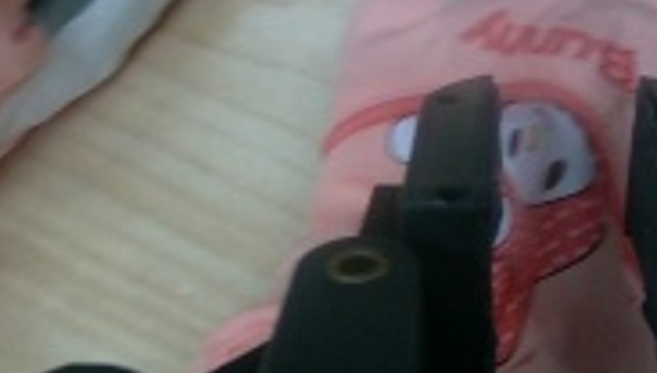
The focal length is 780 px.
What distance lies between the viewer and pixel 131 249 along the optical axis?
0.576 feet

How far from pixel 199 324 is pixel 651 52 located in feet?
0.34

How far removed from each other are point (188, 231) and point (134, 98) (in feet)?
0.11

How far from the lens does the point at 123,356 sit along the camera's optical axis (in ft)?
0.55

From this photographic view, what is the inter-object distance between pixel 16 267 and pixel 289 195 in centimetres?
5.8

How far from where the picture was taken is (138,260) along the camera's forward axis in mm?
174

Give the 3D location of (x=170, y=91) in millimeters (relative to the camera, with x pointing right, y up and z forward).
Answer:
(-34, 22, 184)

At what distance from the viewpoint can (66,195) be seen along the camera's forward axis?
0.596 feet

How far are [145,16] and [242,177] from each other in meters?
0.04

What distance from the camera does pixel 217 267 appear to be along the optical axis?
0.560ft

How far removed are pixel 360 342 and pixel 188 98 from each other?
0.419 ft

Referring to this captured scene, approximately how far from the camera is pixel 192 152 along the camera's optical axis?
0.588 feet

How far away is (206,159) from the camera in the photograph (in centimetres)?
17.8

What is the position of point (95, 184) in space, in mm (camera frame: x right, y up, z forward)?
(-49, 1, 181)

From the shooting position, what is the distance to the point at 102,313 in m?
0.17

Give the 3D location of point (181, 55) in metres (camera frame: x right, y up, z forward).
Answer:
(-0.033, 0.030, 0.187)

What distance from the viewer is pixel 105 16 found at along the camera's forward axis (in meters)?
0.17

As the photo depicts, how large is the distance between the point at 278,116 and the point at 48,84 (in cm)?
4.6
